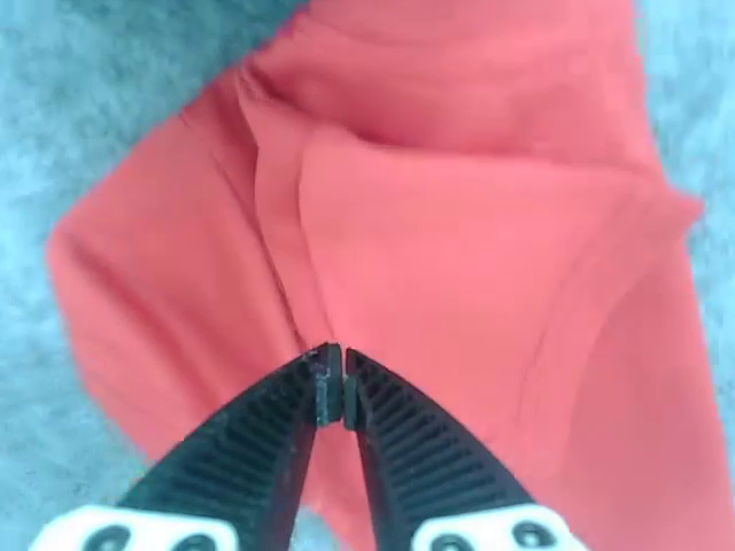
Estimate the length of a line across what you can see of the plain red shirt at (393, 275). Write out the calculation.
Physical span: about 20.4 cm
Edges: (53, 275), (688, 275)
Apparent span = 688 - 53 = 635 px
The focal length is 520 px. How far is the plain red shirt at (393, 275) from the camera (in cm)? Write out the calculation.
Distance = focal length * physical span / apparent span = 520 * 20.4 / 635 = 16.7 cm
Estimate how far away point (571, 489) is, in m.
0.204
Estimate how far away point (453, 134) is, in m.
0.156
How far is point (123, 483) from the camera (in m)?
0.194
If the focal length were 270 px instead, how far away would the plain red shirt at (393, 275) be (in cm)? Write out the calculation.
Distance = focal length * physical span / apparent span = 270 * 20.4 / 635 = 8.7 cm
